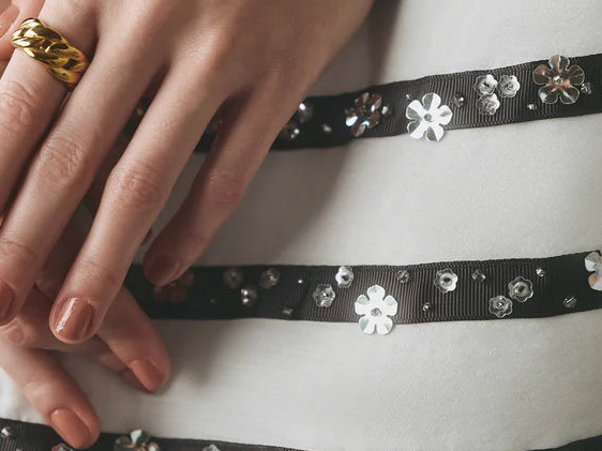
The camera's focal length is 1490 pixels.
What's the biggest dimension of the gold chunky ring at <50, 50>? I need it in cm. -> About 2.1 cm
